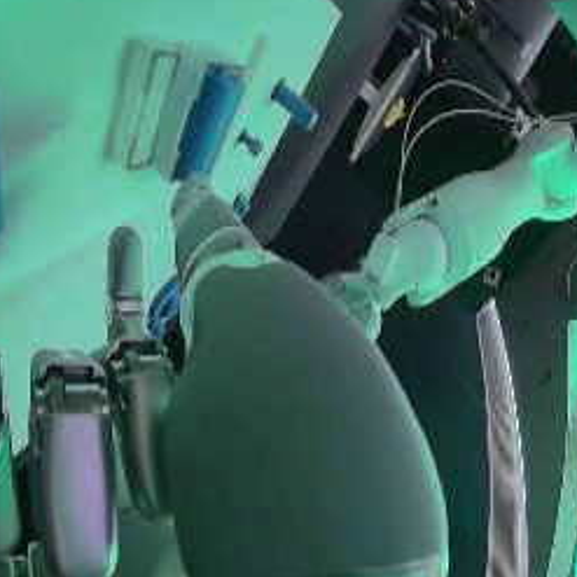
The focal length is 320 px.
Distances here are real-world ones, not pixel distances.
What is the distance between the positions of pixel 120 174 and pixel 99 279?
7.3cm

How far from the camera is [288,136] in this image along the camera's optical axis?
0.426 m

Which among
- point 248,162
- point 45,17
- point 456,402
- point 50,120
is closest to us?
point 45,17

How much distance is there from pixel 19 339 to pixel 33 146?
11.2cm

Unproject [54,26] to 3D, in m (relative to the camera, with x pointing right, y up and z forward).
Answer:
(-0.077, 0.081, 0.078)

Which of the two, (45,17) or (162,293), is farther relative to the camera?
(162,293)

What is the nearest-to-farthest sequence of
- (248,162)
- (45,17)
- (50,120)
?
(45,17), (50,120), (248,162)

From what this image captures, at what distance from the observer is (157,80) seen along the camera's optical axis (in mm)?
130

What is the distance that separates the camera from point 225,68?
0.160 meters

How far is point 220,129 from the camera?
0.174m

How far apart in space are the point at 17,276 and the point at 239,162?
0.227 metres

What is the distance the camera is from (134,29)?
11.3 cm

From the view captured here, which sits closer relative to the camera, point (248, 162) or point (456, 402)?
point (248, 162)

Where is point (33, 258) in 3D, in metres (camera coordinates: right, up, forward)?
(-0.132, 0.016, 0.128)

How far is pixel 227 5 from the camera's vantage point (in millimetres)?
158

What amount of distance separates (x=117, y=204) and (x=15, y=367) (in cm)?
11.7

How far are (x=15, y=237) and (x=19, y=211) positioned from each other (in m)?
0.012

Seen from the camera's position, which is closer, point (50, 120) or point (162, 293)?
point (50, 120)

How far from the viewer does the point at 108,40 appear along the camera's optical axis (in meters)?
0.104

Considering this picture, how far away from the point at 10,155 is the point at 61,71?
3.5cm

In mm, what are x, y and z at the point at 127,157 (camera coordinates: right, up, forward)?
(-82, 58, 146)

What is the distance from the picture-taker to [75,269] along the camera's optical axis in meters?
0.168

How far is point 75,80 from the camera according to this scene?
0.100m
